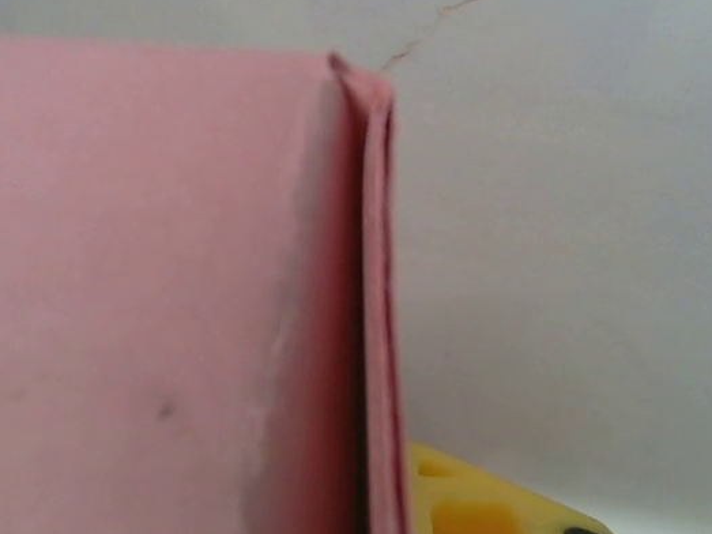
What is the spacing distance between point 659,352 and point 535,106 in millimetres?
67

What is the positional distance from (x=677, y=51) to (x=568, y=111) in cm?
3.0

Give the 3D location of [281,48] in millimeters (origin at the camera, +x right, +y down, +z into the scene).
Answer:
(-21, -63, 154)

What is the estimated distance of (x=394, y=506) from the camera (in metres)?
0.068

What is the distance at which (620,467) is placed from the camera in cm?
12.2

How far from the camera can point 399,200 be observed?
0.141 m

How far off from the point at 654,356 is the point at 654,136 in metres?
0.054

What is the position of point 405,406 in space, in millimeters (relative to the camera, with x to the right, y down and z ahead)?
(12, 35, 133)

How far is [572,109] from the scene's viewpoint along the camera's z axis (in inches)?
5.31

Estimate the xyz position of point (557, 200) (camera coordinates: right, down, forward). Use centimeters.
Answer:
(5.0, -1.6, 13.3)

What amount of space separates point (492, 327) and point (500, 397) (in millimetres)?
17

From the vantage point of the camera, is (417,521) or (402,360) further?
(402,360)

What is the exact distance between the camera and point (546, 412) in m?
0.127

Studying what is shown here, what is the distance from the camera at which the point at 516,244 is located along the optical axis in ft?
0.437

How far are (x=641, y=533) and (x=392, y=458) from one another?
0.252ft

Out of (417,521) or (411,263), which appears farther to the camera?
(411,263)

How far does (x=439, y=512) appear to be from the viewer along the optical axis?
2.75 inches

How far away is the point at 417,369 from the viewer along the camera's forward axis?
134mm

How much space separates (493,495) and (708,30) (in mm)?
128

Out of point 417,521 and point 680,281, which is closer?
point 417,521

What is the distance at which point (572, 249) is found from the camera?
0.428 feet
